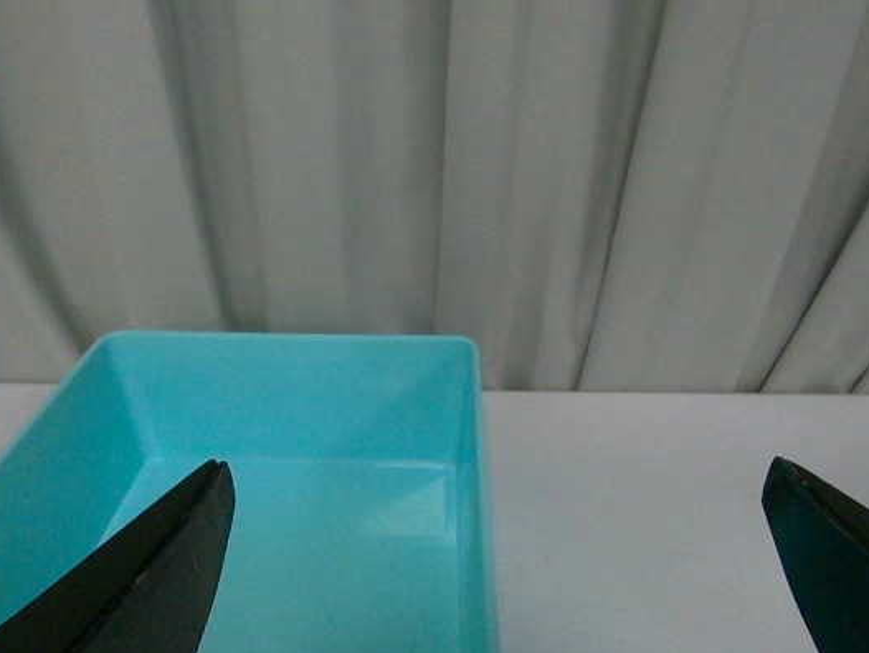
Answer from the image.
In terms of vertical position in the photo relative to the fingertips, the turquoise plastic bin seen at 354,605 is further down.
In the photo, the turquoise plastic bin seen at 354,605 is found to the left of the gripper.
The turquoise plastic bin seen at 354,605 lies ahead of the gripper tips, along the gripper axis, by 0.166 meters.
